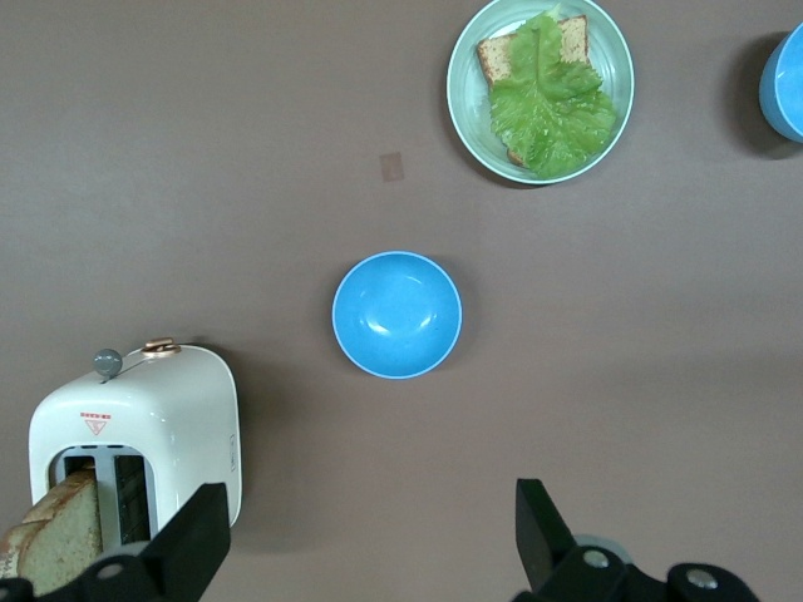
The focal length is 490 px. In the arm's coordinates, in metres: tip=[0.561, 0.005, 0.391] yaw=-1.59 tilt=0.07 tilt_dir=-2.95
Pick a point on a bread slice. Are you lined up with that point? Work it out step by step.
Bread slice: pixel (57, 541)
Going straight down, the gripper lands at: (391, 309)
Offset right in the image ≈ -0.265 m
Offset up in the image ≈ -0.149 m
Image right, in the arm's axes = (cos(yaw), sin(yaw)) = (cos(-1.59), sin(-1.59)) = (-0.019, -1.000)
Image up, in the arm's axes = (-sin(yaw), cos(yaw)) = (1.000, -0.019)
Move = offset right × image right + offset up × image up = -0.265 × (-0.019, -1.000) + (-0.149) × (1.000, -0.019) = (-0.144, 0.268) m
New position = tip + move = (0.561, 0.005) + (-0.144, 0.268) = (0.417, 0.273) m
Distance to move = √((-0.144)² + 0.268²) = 0.304 m
Lined up (within 0.02 m)? 0.304 ≥ 0.02, so no
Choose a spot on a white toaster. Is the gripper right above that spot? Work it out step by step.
White toaster: pixel (137, 428)
Going straight down, the gripper lands at: (391, 309)
Offset right in the image ≈ -0.215 m
Offset up in the image ≈ -0.073 m
Image right, in the arm's axes = (cos(yaw), sin(yaw)) = (cos(-1.59), sin(-1.59)) = (-0.019, -1.000)
Image up, in the arm's axes = (-sin(yaw), cos(yaw)) = (1.000, -0.019)
Move = offset right × image right + offset up × image up = -0.215 × (-0.019, -1.000) + (-0.073) × (1.000, -0.019) = (-0.069, 0.216) m
New position = tip + move = (0.561, 0.005) + (-0.069, 0.216) = (0.492, 0.221) m
Distance to move = √((-0.069)² + 0.216²) = 0.227 m
Lined up (within 0.02 m)? 0.227 ≥ 0.02, so no
